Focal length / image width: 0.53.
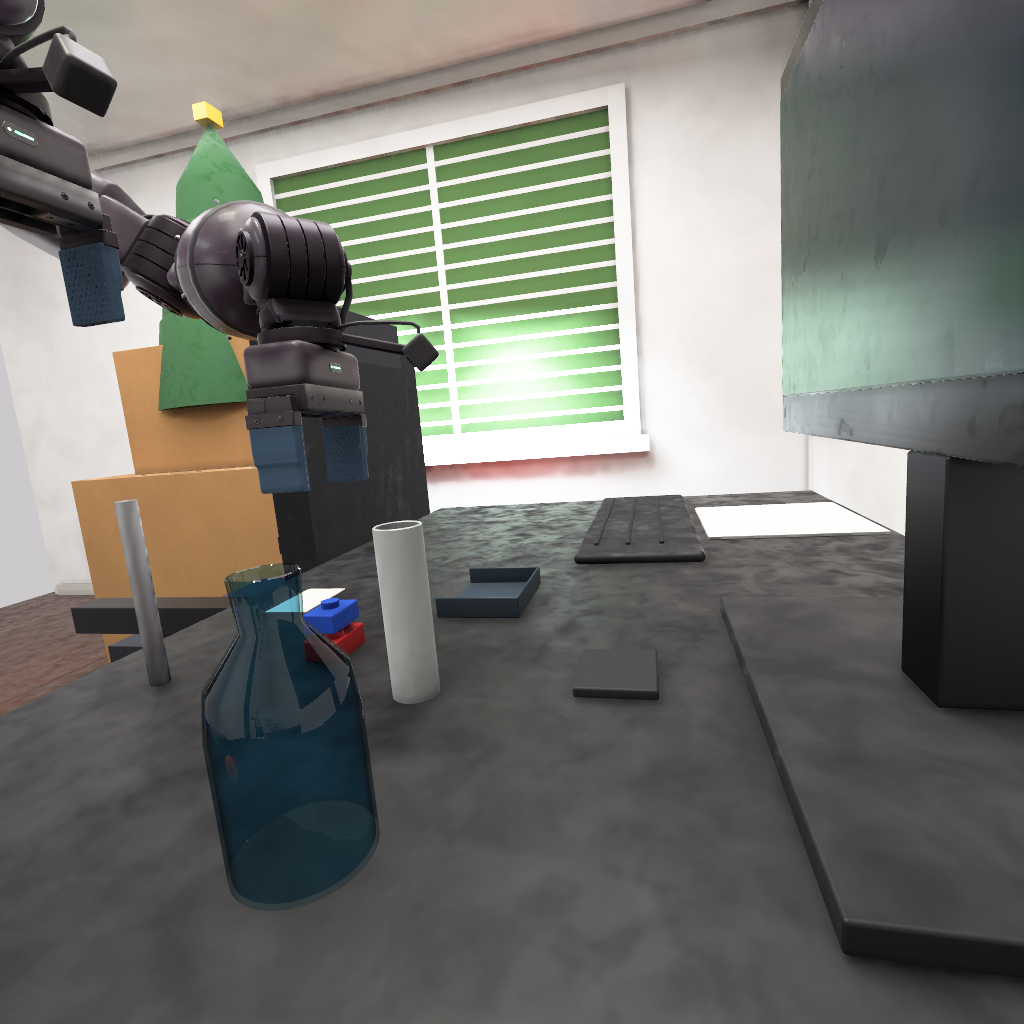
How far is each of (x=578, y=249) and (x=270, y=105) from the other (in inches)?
71.40

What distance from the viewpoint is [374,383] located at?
3.918 ft

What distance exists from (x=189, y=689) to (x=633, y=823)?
0.383m

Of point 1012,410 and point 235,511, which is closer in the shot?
point 1012,410

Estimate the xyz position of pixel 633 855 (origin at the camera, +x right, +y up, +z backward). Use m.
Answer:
(0.055, -0.156, -0.255)

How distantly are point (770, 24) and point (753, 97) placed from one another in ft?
0.931

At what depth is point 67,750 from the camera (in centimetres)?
38.8

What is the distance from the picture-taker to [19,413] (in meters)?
3.790

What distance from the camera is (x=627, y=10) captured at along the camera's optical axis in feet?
8.131

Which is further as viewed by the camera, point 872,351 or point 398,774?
point 872,351

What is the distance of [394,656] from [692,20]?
10.524 feet

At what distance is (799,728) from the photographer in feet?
1.036

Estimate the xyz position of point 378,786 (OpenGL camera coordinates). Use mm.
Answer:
(-76, -156, -320)

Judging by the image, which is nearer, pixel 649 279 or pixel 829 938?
pixel 829 938

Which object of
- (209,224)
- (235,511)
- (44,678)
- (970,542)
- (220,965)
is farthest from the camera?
(44,678)

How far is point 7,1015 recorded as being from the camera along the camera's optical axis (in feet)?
0.673

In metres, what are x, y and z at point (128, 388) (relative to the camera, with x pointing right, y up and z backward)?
(-1.558, 0.502, -2.284)

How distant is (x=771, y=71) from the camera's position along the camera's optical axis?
2.477m

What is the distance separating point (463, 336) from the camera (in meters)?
2.988

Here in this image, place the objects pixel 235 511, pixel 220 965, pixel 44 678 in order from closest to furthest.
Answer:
1. pixel 220 965
2. pixel 235 511
3. pixel 44 678

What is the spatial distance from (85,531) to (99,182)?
82.31 inches

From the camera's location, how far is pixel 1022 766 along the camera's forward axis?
0.269 m

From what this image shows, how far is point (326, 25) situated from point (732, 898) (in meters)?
3.259
